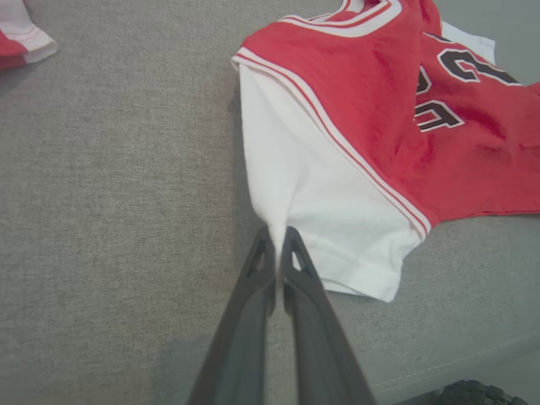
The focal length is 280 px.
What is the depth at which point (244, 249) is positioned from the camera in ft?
0.519

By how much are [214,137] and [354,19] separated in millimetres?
140

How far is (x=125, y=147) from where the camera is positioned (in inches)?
6.13

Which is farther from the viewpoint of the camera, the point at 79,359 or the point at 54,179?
the point at 54,179

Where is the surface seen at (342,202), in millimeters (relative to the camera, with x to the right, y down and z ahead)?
(40, 0, 150)

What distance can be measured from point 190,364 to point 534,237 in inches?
12.50

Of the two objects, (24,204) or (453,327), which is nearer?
(24,204)

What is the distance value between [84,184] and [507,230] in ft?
1.068

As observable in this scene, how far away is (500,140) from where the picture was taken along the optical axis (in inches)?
8.00

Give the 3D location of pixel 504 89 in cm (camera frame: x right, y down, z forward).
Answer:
(18.7, -9.1, 20.7)

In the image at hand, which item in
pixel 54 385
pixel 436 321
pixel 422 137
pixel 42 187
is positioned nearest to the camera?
pixel 54 385

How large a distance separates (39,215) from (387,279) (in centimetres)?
19.0

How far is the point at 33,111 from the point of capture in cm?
14.8

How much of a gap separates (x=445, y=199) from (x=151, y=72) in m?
0.221

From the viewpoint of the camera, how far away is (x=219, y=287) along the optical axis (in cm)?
14.8

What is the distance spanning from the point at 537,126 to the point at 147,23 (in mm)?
319

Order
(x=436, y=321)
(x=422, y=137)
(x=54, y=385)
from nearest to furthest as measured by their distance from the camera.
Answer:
(x=54, y=385) → (x=436, y=321) → (x=422, y=137)

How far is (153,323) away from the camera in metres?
0.133

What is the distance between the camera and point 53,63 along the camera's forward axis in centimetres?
16.1

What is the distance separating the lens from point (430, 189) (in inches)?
7.67

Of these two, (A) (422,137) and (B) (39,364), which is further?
(A) (422,137)

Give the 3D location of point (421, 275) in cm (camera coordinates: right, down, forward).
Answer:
(10.8, 5.2, 18.7)

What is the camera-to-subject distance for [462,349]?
17.6 cm
